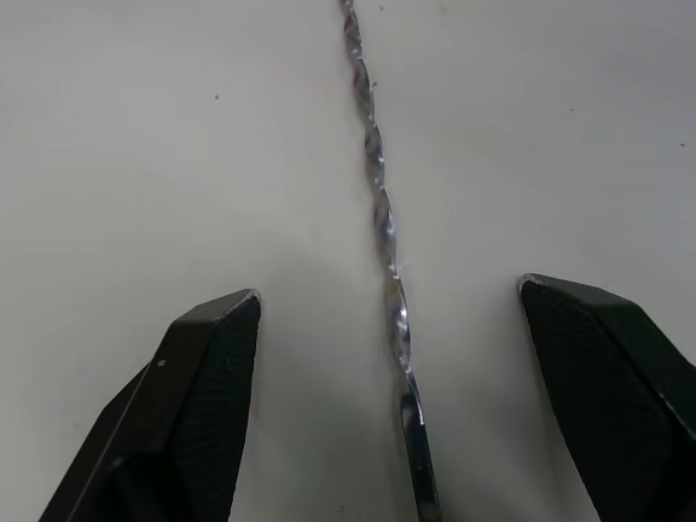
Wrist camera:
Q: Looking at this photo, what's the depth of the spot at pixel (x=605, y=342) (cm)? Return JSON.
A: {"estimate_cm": 6.9}
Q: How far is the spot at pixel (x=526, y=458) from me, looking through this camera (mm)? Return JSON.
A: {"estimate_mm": 90}
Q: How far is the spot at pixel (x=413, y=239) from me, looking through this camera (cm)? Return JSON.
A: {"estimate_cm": 11.0}
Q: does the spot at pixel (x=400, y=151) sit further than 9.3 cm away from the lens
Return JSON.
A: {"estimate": true}
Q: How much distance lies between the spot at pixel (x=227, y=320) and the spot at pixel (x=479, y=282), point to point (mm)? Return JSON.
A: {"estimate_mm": 54}
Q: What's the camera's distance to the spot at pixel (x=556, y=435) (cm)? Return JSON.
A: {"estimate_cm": 9.1}
